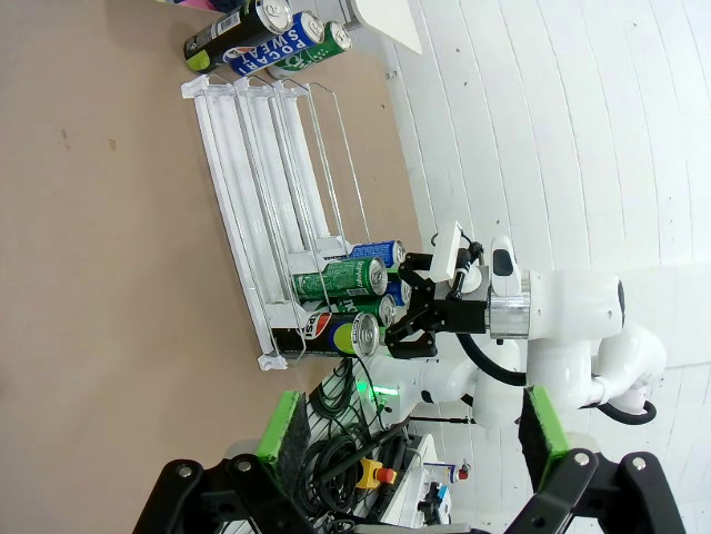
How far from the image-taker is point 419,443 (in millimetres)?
1265

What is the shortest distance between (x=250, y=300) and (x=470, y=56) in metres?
1.696

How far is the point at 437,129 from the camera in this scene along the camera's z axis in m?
1.847

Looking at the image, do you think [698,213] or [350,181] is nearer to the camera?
[350,181]

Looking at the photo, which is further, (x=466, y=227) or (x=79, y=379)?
(x=466, y=227)

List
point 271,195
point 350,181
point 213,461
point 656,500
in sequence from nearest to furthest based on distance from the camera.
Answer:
point 656,500 < point 213,461 < point 271,195 < point 350,181

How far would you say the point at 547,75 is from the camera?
152.5cm

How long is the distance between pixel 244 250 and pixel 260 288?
0.182 ft

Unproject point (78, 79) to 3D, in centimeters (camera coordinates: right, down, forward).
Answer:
(-27.4, -19.1, 30.1)

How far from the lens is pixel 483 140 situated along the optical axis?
69.31 inches

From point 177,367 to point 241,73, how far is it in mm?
398

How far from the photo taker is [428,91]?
5.905ft

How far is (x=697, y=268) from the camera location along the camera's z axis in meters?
1.442

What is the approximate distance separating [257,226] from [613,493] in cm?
50.0

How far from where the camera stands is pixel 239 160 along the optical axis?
0.498m

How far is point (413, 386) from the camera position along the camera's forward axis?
3.213 ft

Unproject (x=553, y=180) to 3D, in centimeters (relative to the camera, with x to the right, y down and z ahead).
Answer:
(92.1, -41.8, 166.7)

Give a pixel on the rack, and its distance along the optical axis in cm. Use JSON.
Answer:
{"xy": [261, 189], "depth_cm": 52.7}
